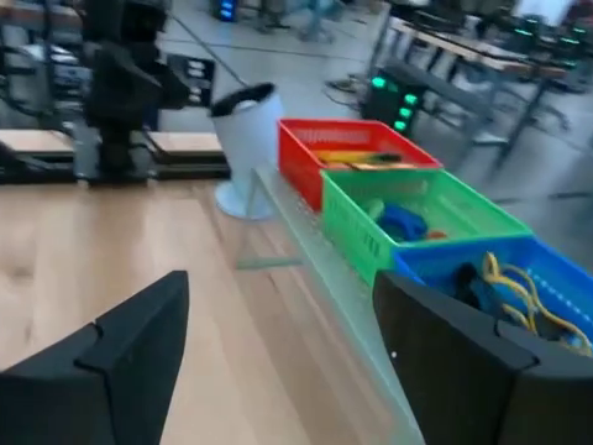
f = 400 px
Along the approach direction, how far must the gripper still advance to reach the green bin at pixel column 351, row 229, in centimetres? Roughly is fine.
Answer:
22 centimetres in the pointing direction.
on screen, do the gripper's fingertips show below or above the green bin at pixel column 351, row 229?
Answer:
In the picture, the gripper's fingertips are below the green bin at pixel column 351, row 229.
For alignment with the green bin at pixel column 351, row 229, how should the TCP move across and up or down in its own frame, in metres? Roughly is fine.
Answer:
The gripper should go 0.07 metres to the right and 0.07 metres down.
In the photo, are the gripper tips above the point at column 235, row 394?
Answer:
Yes.
